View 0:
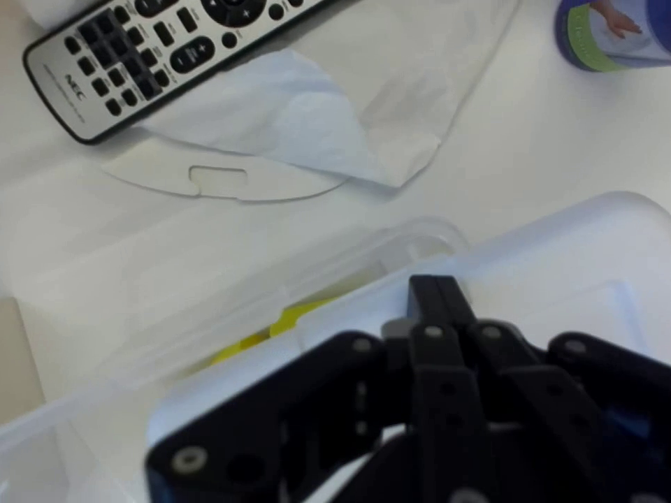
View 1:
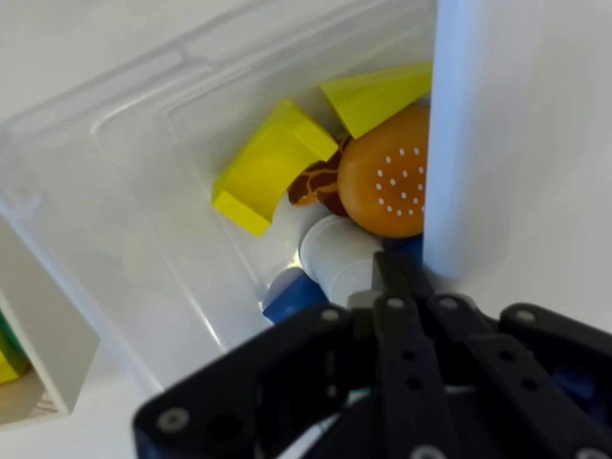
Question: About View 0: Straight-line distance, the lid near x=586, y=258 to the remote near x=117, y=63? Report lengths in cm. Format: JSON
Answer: {"result_cm": 21.3}

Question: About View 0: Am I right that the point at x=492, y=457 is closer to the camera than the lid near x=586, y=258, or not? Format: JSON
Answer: {"result": true}

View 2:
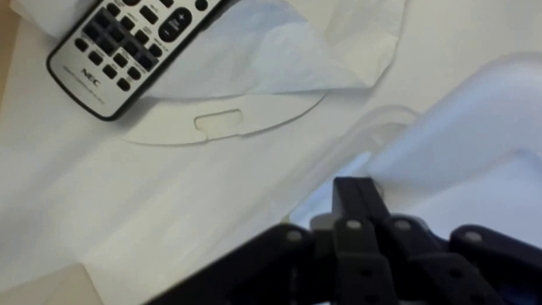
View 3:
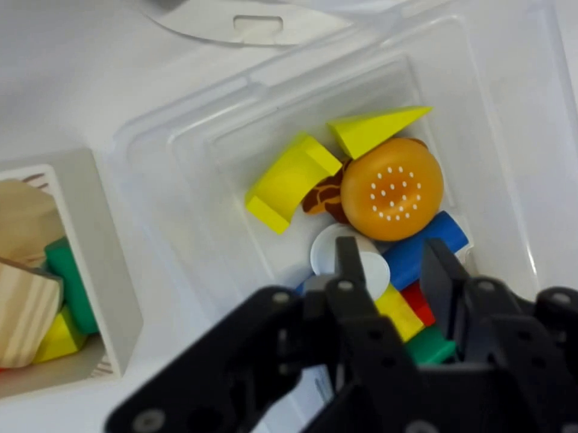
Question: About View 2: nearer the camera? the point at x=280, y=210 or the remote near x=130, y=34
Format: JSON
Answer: {"result": "remote near x=130, y=34"}

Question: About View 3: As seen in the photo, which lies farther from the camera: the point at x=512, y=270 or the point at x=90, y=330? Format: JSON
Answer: {"result": "point at x=512, y=270"}

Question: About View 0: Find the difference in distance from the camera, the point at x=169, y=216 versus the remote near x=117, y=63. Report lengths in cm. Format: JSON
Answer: {"result_cm": 4.2}

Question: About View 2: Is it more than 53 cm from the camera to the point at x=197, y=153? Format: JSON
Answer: {"result": false}

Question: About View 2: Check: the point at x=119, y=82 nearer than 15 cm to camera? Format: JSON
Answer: {"result": false}

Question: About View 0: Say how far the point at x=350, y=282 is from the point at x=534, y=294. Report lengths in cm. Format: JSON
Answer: {"result_cm": 12.8}

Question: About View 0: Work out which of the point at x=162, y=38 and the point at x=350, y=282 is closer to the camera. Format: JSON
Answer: {"result": "point at x=162, y=38"}

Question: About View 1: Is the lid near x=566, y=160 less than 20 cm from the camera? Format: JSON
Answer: {"result": false}

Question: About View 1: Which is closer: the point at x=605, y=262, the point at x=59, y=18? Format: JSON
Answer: {"result": "point at x=59, y=18"}

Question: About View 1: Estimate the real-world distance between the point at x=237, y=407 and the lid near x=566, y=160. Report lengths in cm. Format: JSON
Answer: {"result_cm": 26.0}

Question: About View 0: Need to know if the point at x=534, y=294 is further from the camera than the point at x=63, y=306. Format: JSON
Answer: {"result": false}

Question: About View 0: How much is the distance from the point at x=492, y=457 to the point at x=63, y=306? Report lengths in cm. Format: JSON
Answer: {"result_cm": 27.2}

